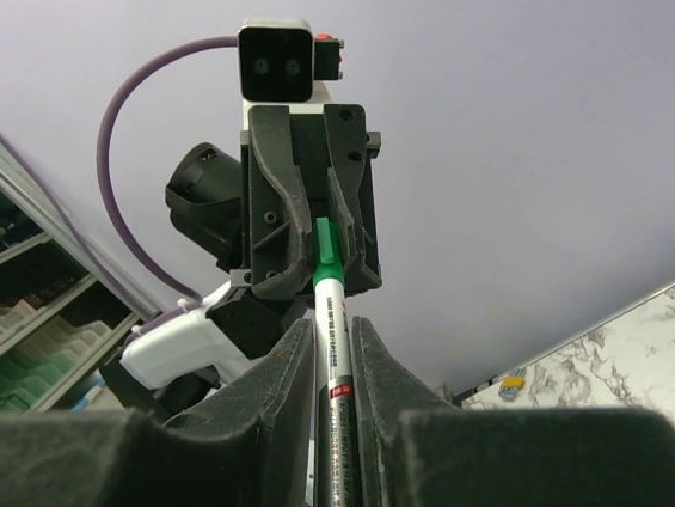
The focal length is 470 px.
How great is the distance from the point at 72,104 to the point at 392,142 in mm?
478

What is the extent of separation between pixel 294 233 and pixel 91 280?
8.079ft

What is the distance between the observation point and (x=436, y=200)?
67.2 centimetres

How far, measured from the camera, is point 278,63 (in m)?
0.267

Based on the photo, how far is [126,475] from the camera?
1.28 inches

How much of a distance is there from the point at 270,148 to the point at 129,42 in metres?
0.549

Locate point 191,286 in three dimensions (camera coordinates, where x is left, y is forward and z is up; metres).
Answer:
(0.248, 0.806, -0.056)

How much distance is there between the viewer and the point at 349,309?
0.772m

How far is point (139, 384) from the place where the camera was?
48.5 cm

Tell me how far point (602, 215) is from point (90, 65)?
753 mm

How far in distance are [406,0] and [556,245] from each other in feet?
1.276

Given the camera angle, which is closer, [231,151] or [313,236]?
[313,236]

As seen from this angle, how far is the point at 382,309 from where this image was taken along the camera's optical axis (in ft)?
2.497

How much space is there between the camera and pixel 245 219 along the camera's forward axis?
10.54 inches

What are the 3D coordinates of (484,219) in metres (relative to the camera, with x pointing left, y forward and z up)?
(-0.212, 0.671, 0.049)

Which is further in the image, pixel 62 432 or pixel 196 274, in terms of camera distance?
pixel 196 274

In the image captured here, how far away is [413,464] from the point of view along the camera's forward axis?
0.105 feet

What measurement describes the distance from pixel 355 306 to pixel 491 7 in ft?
1.519

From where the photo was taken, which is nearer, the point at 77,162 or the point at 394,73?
the point at 394,73

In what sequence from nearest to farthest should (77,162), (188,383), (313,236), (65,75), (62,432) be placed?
1. (62,432)
2. (313,236)
3. (188,383)
4. (65,75)
5. (77,162)

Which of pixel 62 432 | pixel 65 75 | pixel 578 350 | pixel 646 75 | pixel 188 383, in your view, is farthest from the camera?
pixel 65 75

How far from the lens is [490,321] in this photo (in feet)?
2.414

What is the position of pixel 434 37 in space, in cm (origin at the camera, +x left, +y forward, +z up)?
(-12.2, 58.8, 27.0)
